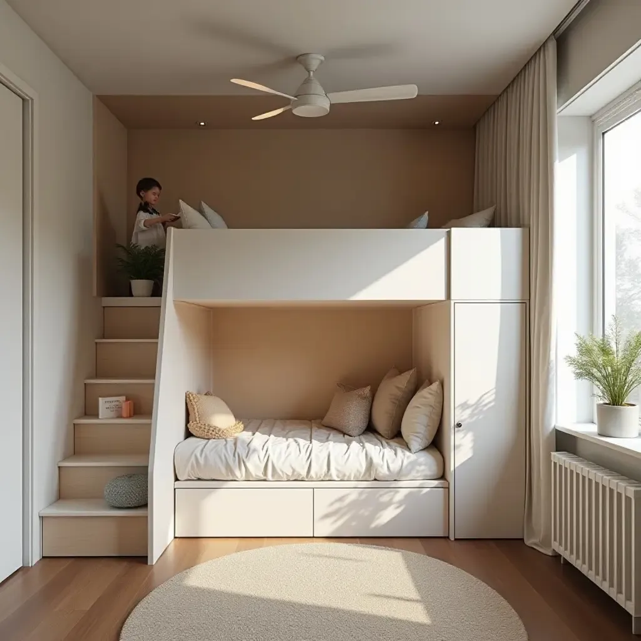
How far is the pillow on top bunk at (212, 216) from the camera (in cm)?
402.7
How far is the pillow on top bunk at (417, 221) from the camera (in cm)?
383.4
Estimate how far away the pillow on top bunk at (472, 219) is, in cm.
394.3
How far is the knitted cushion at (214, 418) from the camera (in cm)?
395.5
